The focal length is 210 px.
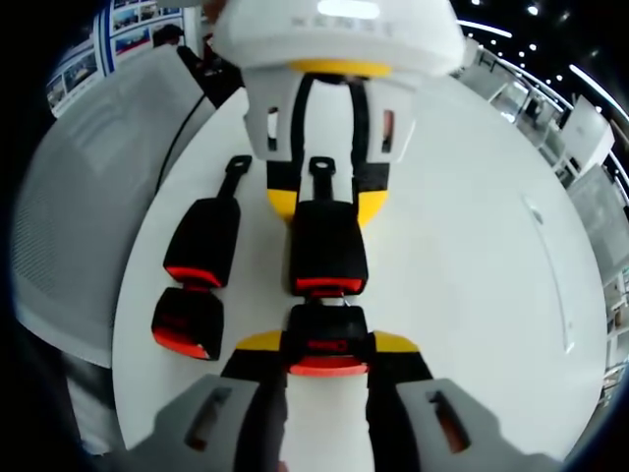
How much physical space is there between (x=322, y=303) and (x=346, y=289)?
0.020 meters

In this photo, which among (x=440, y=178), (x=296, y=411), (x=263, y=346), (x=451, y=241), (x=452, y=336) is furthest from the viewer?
(x=440, y=178)

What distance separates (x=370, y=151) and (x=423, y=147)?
216 mm

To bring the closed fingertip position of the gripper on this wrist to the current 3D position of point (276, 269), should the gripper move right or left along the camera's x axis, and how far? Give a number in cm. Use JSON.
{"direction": "left", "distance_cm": 3.8}

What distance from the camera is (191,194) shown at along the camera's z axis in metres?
0.193

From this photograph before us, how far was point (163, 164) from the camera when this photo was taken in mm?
222

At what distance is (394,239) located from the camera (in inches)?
6.99

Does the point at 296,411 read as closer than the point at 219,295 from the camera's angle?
Yes

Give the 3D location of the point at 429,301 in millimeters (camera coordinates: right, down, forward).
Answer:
(90, 50, 149)

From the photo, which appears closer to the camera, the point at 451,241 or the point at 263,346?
the point at 263,346

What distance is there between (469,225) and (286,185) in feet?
0.665

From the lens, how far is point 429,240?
7.06 inches

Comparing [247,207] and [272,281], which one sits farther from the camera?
[247,207]

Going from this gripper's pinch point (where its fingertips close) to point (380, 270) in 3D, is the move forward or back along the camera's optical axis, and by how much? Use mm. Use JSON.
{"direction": "forward", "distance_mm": 36}

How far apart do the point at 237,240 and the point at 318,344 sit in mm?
110

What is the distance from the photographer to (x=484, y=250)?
178 mm

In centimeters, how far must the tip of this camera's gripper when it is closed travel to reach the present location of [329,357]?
2.3

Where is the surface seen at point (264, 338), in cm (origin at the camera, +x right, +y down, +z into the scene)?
(-2.7, 4.8, 9.0)

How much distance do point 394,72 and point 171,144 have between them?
0.317 meters

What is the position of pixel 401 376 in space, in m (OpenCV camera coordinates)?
(0.030, 0.051, 0.062)

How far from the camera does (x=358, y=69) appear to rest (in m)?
0.065

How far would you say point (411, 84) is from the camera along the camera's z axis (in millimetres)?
74

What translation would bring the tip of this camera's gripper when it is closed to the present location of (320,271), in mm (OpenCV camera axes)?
(-4, -42, 2)

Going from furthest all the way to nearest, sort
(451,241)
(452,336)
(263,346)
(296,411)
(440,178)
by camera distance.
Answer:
1. (440,178)
2. (451,241)
3. (452,336)
4. (296,411)
5. (263,346)

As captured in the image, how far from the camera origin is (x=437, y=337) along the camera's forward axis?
13.4cm

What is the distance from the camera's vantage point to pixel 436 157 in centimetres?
25.4

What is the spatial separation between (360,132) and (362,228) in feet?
0.298
